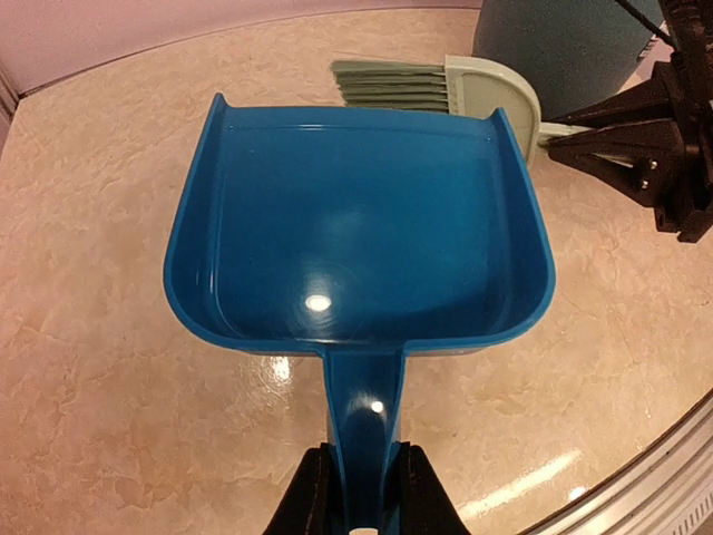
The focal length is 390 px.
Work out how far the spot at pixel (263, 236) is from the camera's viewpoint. 5.2in
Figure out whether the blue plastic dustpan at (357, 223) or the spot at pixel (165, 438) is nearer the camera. The blue plastic dustpan at (357, 223)
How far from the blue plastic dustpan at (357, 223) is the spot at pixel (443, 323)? 1.8in
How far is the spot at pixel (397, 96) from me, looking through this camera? 7.8in
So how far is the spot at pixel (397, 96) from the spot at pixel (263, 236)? 4.7in
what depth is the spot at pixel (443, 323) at 4.9in
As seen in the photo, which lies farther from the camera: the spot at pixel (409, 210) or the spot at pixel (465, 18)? The spot at pixel (465, 18)
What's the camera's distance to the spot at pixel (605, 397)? 12.4in
